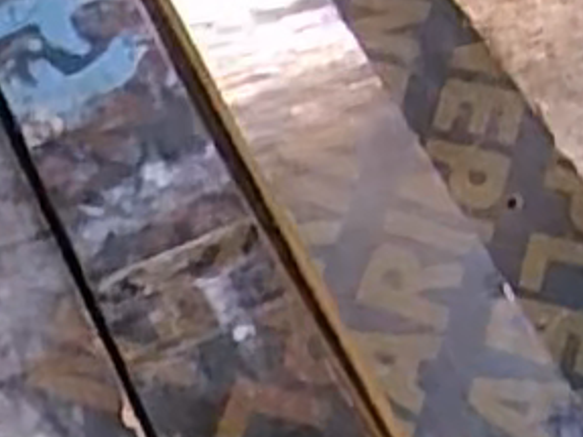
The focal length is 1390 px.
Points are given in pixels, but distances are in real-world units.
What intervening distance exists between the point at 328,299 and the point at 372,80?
0.096 meters

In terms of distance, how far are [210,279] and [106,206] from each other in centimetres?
4.7

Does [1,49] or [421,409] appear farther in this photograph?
[1,49]

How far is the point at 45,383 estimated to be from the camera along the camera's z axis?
46.5cm

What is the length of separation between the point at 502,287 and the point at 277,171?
9.3 cm

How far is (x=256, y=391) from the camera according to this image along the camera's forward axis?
0.461 meters

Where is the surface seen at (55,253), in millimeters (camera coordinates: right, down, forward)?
(-82, 12, 487)

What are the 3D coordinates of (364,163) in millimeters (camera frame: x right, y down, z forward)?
(27, -21, 521)

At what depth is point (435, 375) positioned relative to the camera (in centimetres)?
47.6

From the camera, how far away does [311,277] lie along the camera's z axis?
1.632ft

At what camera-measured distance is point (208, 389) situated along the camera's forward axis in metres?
0.461

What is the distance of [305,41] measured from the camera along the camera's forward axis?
0.550 metres

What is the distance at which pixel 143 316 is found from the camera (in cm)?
47.3

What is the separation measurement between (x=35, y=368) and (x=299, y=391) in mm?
89

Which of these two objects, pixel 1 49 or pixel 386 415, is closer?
pixel 386 415

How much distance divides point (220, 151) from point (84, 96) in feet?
0.180

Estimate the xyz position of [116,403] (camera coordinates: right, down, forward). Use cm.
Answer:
(-5.7, 6.1, 46.1)

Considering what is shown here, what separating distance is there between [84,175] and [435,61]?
0.501ft

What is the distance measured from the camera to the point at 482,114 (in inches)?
21.49

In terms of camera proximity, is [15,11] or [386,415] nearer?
[386,415]

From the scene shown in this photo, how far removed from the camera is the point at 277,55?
0.545 metres
